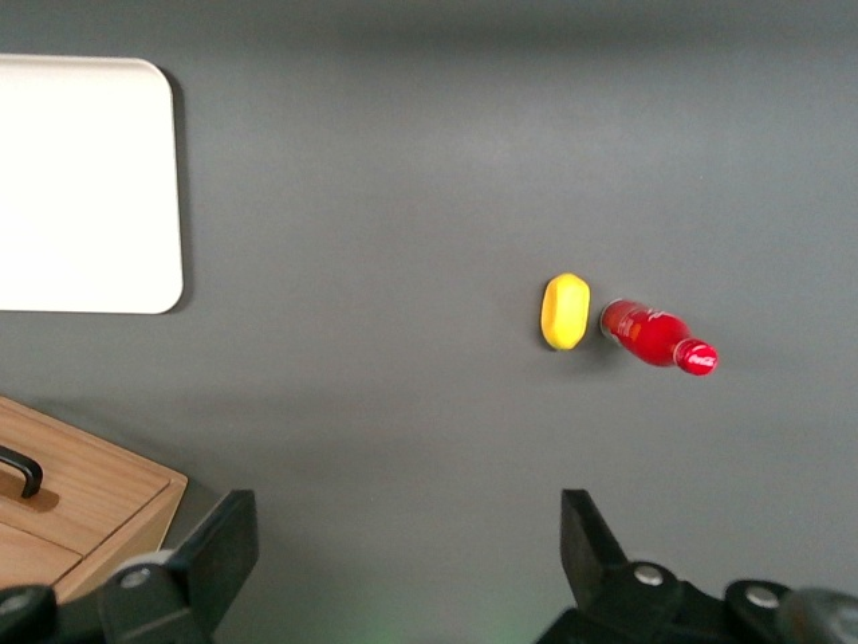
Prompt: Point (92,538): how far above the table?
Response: 14.0 cm

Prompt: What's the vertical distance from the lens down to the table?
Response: 58.0 cm

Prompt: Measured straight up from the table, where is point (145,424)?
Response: 0.0 cm

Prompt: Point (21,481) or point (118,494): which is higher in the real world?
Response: point (21,481)

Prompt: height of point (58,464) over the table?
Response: 7.2 cm

